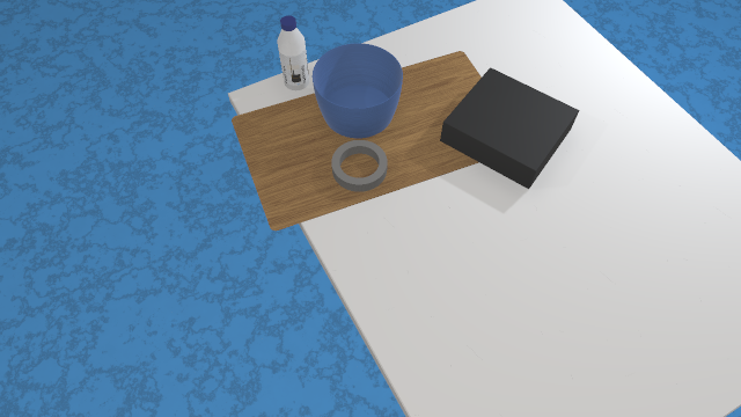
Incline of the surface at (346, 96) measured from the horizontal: 0°
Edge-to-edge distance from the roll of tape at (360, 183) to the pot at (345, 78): 0.017 meters
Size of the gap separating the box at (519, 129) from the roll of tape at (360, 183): 0.121 meters
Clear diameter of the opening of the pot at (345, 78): 0.171 meters
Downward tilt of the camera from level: 58°
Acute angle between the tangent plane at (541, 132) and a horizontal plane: 0°
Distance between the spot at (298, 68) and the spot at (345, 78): 0.103 meters
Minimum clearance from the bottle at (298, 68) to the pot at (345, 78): 0.044 meters
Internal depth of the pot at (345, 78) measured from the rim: 0.101 meters
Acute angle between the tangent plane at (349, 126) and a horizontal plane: 80°
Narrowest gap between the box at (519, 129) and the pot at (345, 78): 0.097 meters
